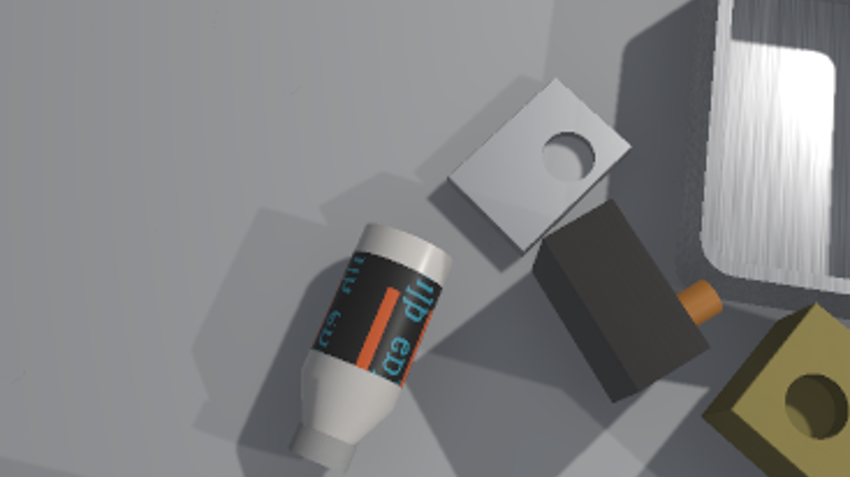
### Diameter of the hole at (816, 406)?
around 3 centimetres

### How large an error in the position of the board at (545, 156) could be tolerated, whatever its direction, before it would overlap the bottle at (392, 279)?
around 3 centimetres

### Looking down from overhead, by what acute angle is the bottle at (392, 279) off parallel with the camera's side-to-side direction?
around 68 deg

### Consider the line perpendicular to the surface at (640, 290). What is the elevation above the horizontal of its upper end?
around 90 deg

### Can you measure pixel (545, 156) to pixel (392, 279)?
around 12 centimetres

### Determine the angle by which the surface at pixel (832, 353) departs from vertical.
around 90 deg

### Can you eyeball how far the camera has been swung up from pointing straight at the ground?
around 14 deg

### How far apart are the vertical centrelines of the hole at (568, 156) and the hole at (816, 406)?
around 17 centimetres

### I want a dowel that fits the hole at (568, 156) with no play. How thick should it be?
around 3 centimetres

